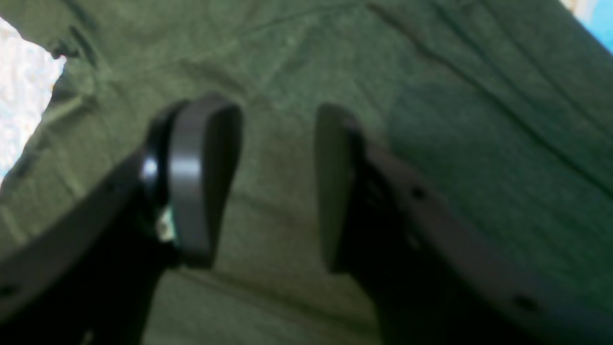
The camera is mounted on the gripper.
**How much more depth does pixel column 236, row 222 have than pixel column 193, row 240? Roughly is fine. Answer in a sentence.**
My estimate is 146 millimetres.

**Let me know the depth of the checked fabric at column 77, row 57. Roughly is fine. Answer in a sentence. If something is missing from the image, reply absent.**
absent

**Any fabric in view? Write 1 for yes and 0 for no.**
1

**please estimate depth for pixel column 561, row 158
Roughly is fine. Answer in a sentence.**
That's 154 millimetres.

